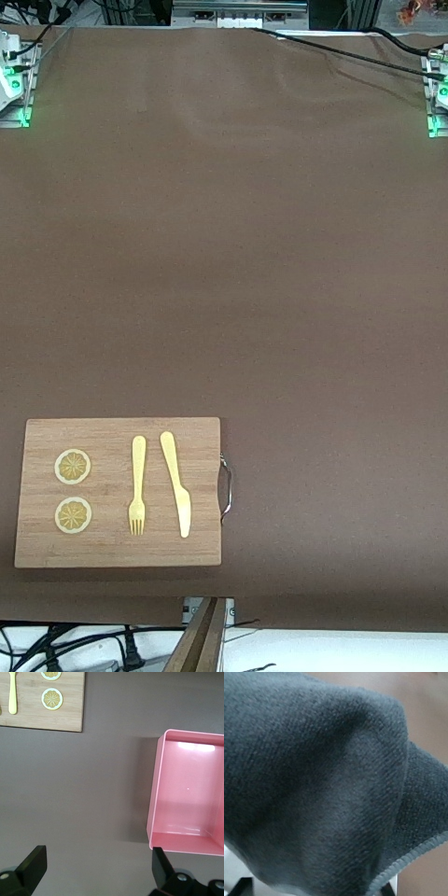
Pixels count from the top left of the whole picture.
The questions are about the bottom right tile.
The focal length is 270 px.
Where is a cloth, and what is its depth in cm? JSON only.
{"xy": [288, 776], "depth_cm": 10.9}
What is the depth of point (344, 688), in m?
0.102
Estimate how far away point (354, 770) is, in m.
0.107
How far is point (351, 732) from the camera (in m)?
0.105
